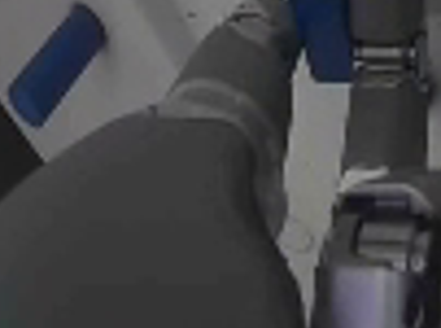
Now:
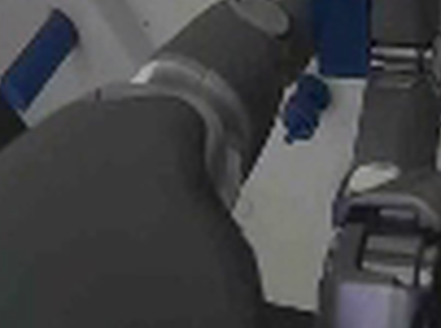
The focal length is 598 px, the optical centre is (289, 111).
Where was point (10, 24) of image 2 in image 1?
[21, 27]
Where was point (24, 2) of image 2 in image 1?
out of view
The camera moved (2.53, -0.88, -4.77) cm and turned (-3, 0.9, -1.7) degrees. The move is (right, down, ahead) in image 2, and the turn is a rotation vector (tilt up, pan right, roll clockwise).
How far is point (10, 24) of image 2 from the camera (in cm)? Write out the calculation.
In image 1: (21, 27)
Lens distortion: too large to triangulate
Depth ~ 29.2 cm
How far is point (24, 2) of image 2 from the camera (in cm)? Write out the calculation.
In image 1: out of view, so can't triangulate
Depth ~ 27.0 cm
